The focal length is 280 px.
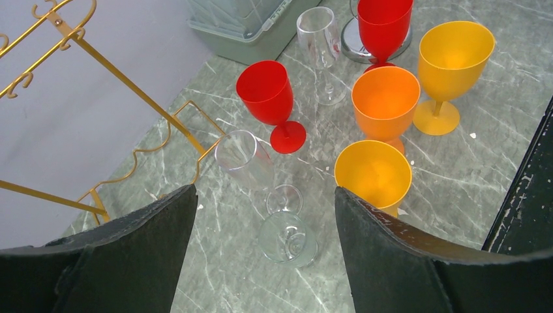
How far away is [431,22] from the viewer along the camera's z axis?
58.8cm

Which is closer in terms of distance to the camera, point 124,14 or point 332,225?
point 332,225

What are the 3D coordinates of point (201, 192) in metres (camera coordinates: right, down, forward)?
(-0.151, 0.069, 0.575)

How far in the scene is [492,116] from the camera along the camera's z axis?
46.6 cm

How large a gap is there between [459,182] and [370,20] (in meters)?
0.301

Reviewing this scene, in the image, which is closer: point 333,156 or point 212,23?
point 333,156

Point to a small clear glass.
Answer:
[287,238]

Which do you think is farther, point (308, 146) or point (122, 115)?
point (122, 115)

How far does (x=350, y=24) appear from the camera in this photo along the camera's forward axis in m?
0.635

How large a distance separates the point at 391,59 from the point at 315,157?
0.265 meters

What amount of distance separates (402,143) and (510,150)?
0.157 metres

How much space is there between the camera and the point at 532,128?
0.439m

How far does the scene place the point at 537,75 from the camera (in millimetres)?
473

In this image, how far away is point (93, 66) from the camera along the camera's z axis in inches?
22.04

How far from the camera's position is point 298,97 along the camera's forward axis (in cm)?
60.6

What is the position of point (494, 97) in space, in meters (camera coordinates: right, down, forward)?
(0.376, -0.105, 0.478)

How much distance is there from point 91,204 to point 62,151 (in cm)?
14.2

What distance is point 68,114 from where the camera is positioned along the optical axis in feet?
1.845
